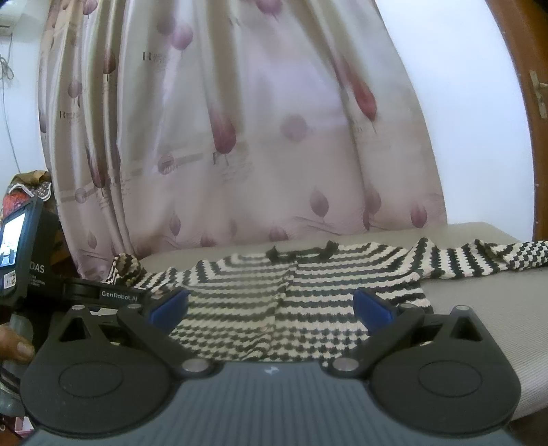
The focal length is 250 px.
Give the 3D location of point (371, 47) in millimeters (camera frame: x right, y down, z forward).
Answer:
(280, -504, 537)

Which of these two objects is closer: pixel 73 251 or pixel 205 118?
pixel 205 118

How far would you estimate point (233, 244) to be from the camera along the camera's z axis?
825 mm

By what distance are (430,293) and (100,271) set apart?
128.9 cm

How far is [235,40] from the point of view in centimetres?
61.4

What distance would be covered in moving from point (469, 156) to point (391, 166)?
0.268m

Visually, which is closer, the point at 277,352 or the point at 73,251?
the point at 277,352

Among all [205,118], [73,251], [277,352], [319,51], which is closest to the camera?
[277,352]

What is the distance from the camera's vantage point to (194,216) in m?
0.847

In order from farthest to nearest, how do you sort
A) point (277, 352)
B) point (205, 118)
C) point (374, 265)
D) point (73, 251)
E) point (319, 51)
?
point (73, 251) > point (205, 118) > point (319, 51) > point (374, 265) > point (277, 352)

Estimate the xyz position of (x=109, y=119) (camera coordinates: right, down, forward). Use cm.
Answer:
(-59.5, -40.1, 73.5)

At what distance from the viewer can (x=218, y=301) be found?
0.454m

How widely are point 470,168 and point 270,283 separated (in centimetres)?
66.0

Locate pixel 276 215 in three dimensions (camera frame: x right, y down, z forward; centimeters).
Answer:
(1.6, -3.9, 76.0)

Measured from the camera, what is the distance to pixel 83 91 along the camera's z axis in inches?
29.16

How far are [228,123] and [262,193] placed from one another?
228mm

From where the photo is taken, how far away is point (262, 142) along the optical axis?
69.7cm

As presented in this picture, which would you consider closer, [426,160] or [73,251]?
[426,160]

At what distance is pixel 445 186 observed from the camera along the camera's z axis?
1.985 ft

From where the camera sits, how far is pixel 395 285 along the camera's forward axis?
0.377 meters

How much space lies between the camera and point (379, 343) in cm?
6.4

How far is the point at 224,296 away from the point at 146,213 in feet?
1.828

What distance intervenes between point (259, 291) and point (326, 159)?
1.368 feet
